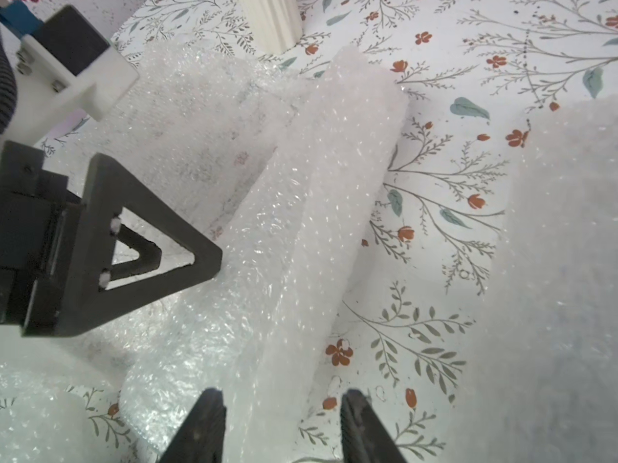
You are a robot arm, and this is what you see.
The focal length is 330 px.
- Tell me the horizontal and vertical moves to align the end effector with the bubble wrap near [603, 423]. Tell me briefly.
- Translate 109 mm right and 19 mm down.
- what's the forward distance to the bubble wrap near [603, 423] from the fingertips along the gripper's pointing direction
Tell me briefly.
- 10 mm.
